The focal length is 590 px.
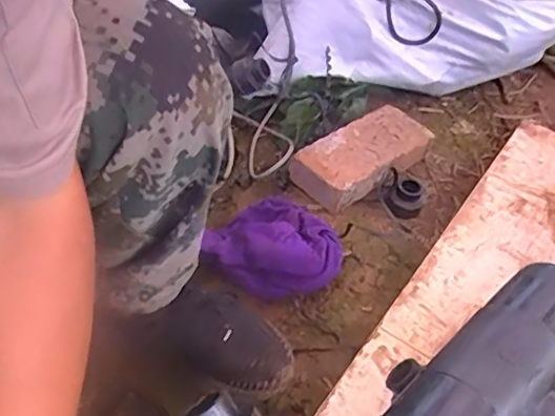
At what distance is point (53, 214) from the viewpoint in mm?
339

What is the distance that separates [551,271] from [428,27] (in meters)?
0.595

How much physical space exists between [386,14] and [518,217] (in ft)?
1.286

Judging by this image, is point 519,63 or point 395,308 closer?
point 395,308

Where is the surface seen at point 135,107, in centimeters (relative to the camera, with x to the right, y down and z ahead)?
(-8.4, -5.9, 34.6)

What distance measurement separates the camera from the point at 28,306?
330 mm

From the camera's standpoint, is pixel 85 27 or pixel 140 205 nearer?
pixel 85 27

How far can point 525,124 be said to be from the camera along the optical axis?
3.490 feet

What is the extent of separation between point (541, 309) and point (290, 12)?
692 mm

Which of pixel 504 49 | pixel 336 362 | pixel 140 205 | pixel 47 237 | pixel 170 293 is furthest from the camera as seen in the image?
pixel 504 49

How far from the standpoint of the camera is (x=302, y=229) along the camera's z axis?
2.712 ft

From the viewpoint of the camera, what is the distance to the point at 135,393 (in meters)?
0.701

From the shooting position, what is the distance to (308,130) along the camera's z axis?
0.996 metres

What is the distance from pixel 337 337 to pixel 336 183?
236mm

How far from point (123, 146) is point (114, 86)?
40mm

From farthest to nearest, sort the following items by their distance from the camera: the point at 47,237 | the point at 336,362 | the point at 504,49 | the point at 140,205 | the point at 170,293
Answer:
the point at 504,49
the point at 336,362
the point at 170,293
the point at 140,205
the point at 47,237

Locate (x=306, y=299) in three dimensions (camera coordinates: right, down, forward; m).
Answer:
(0.040, 0.127, 0.812)

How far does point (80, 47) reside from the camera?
0.336 m

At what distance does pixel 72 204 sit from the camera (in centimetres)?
34.9

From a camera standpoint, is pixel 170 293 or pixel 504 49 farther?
pixel 504 49

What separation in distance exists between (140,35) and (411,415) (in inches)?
13.02

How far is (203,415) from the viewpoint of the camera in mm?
382

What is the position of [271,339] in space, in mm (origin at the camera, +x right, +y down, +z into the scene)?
(-7, 158, 703)
